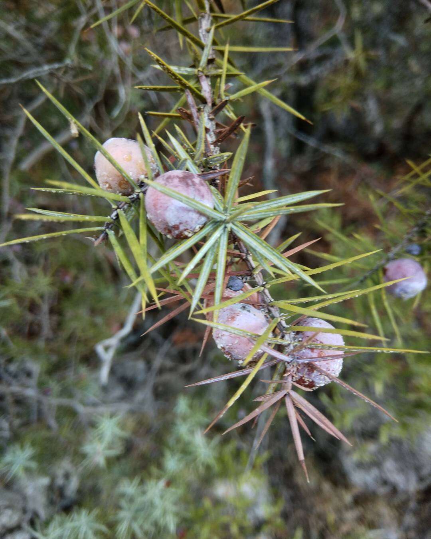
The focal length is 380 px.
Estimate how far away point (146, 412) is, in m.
0.178
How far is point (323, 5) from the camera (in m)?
0.180
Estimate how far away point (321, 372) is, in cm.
6.1
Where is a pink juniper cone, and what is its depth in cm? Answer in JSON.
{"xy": [307, 353], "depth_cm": 6.3}
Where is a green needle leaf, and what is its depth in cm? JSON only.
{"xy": [323, 268], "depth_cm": 6.4}
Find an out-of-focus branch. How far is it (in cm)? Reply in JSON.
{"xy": [115, 341], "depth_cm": 13.1}
